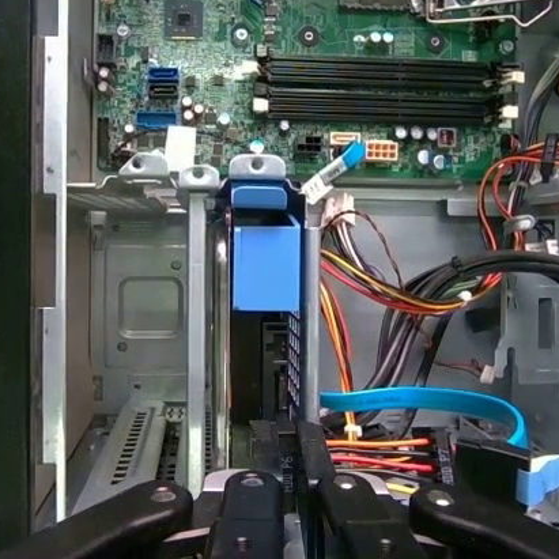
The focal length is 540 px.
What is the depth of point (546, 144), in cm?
28.6
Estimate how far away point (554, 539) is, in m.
0.089
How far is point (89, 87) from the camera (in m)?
0.292
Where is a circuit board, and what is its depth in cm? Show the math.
Pixel: (181, 7)
Edges: (98, 43), (514, 43)
Size in the image = 514 - 98 = 416 px
Physical size: about 24.2 cm
Distance from the camera = focal length * physical size / size in the image = 540 * 24.2 / 416 = 31.4 cm
